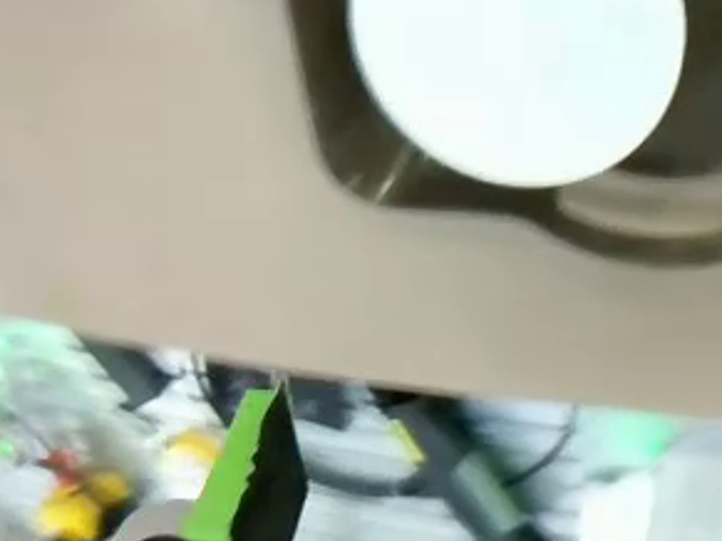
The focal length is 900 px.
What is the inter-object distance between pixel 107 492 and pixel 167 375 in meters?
0.225

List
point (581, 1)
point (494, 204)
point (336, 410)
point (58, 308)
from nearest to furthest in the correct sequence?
point (581, 1), point (494, 204), point (58, 308), point (336, 410)

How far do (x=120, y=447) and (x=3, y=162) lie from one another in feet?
1.512

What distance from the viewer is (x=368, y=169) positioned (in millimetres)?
386

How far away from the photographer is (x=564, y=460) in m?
0.665

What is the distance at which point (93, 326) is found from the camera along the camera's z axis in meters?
0.571

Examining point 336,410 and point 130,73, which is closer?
point 130,73

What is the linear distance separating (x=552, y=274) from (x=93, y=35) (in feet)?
0.841

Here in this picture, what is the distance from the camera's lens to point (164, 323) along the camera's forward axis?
1.759ft

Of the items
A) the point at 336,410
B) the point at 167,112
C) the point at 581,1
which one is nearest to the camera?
the point at 581,1

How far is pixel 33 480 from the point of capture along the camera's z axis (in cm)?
95.1

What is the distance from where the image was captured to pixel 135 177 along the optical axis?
478 millimetres

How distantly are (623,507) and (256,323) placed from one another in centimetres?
30.7

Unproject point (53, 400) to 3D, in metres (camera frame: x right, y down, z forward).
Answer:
(-0.328, 0.141, 0.916)

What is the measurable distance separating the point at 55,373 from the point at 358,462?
33.6cm

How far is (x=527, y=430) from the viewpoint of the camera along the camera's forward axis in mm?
664

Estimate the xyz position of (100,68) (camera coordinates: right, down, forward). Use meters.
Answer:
(-0.137, -0.100, 0.446)

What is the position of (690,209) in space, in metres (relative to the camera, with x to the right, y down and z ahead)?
(0.130, -0.023, 0.338)

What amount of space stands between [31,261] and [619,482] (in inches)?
17.49

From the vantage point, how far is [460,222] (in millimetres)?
404

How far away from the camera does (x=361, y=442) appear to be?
0.742m

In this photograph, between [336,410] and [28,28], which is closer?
[28,28]

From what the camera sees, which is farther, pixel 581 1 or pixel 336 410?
pixel 336 410
